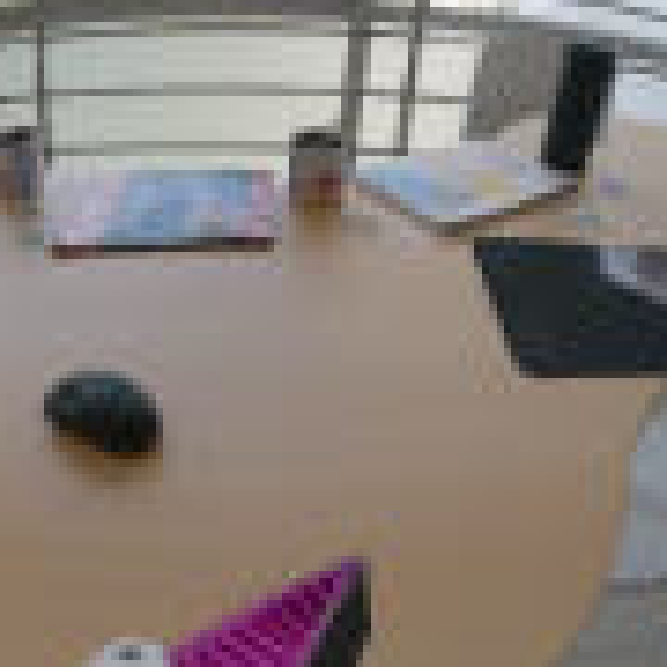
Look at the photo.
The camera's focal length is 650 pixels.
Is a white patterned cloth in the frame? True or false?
False.

How far off is the dark mat located at 618,307 from whoever took this picture? In centimeters, please. A rough figure will do.
Approx. 66 centimetres.

mouse visible? True or false?
True.

For this image, determine the depth of point 418,478. In centimeters, please. A rough figure will do.
Approx. 47 centimetres.

